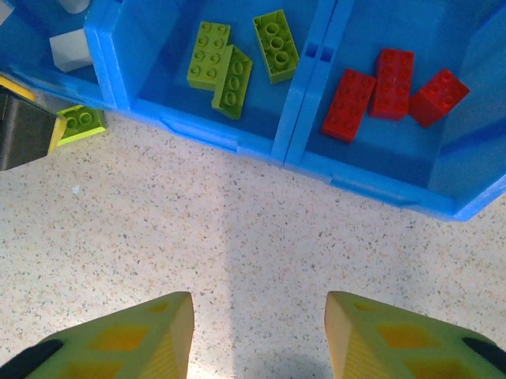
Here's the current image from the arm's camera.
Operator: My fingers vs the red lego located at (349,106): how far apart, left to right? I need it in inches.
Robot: Compared with the fingertips, the red lego located at (349,106) sits off to the side by 3.4in right.
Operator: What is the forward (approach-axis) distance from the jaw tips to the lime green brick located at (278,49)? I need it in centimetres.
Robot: In the gripper's forward direction, the gap from the tips to the lime green brick located at (278,49) measures 26.0cm.
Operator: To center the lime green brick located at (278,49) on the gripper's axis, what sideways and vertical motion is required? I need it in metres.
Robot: To line the gripper up with the lime green brick located at (278,49) in its own frame, it should move 0.021m right and 0.065m up.
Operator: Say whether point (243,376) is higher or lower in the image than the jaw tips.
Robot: In the image, point (243,376) appears lower than the jaw tips.
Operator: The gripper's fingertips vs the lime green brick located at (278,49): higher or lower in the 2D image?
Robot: In the 2D image, the gripper's fingertips appear lower than the lime green brick located at (278,49).
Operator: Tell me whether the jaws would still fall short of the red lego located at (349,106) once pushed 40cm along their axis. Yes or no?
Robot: No.
